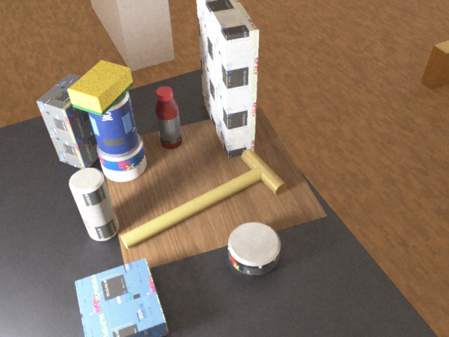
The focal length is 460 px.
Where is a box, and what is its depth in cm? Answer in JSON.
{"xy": [69, 126], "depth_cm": 81.4}
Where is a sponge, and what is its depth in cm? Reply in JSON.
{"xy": [100, 88], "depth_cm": 72.2}
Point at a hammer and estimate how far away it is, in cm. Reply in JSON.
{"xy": [209, 199], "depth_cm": 81.2}
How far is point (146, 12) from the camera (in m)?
2.18
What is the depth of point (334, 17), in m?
2.70
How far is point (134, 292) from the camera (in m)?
0.67
